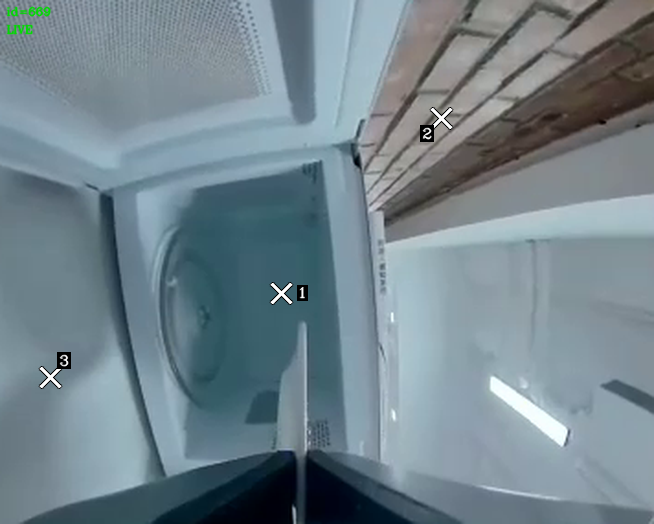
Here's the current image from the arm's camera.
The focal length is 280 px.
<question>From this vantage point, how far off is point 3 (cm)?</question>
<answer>13.5 cm.</answer>
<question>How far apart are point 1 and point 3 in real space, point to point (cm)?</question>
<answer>37.0 cm.</answer>
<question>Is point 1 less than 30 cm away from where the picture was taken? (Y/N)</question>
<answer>N.</answer>
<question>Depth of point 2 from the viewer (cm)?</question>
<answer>43.6 cm.</answer>
